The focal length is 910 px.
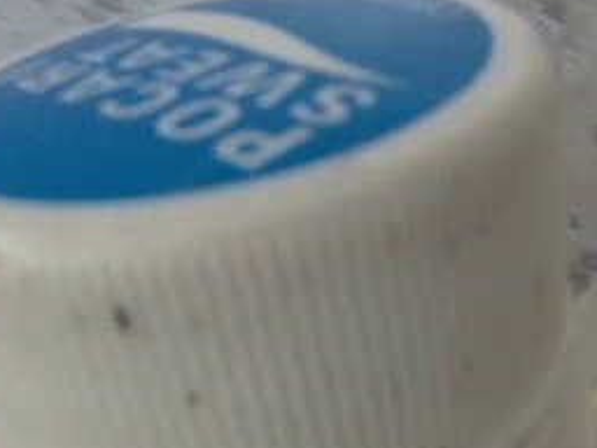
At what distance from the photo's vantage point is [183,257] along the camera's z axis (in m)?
0.07

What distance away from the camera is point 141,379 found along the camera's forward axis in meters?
0.07

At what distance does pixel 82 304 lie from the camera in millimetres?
70

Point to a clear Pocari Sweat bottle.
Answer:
(253, 292)

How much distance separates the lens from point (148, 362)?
0.234 ft

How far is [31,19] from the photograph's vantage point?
460 mm

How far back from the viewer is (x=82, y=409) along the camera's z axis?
0.07 metres

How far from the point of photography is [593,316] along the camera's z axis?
0.24 meters

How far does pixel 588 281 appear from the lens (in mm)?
456
